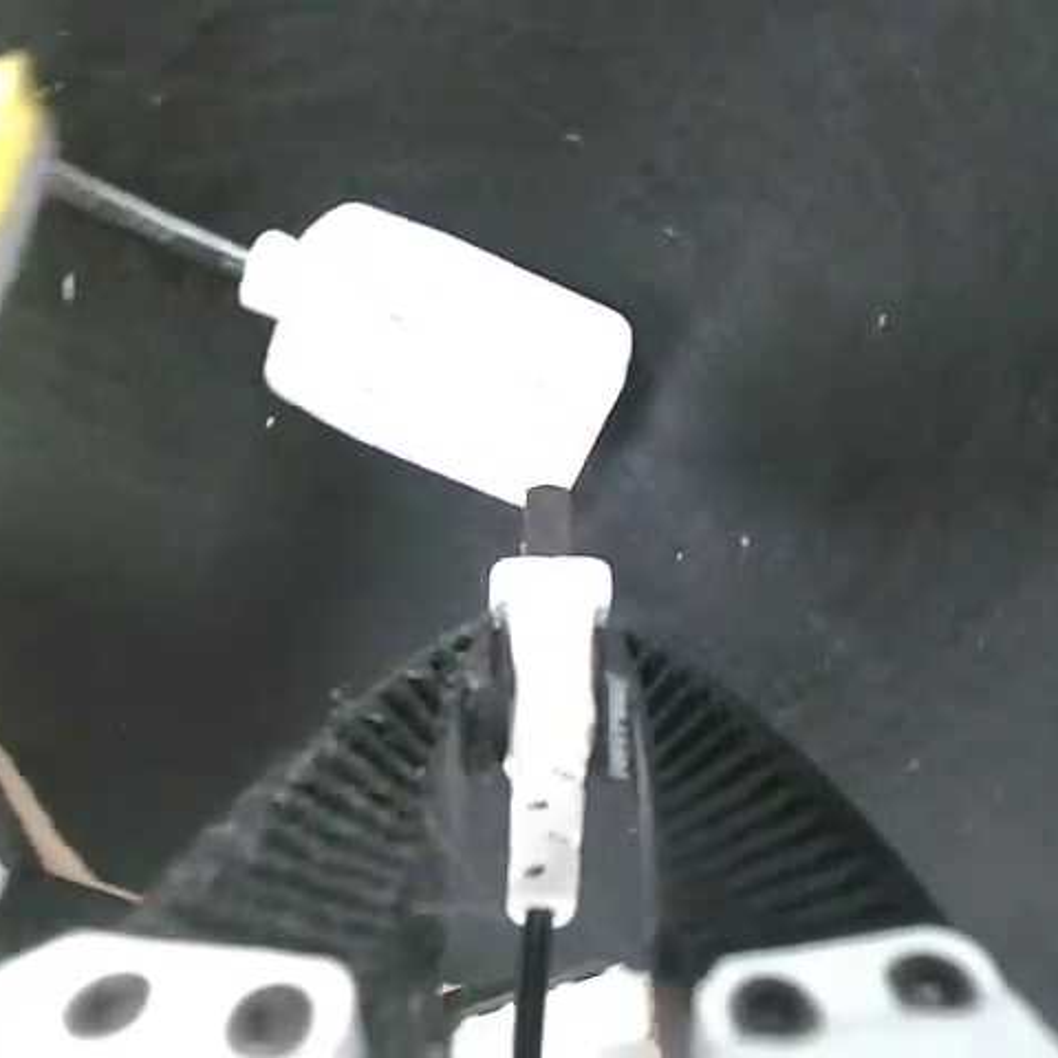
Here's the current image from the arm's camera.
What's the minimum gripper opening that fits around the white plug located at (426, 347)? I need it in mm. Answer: The white plug located at (426, 347) is approximately 33 mm in width.
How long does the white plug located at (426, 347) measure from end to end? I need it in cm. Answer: Measured end to end, the white plug located at (426, 347) is approximately 6 cm.
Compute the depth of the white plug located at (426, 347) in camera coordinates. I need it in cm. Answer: The white plug located at (426, 347) lies at roughly 14 cm from the camera.
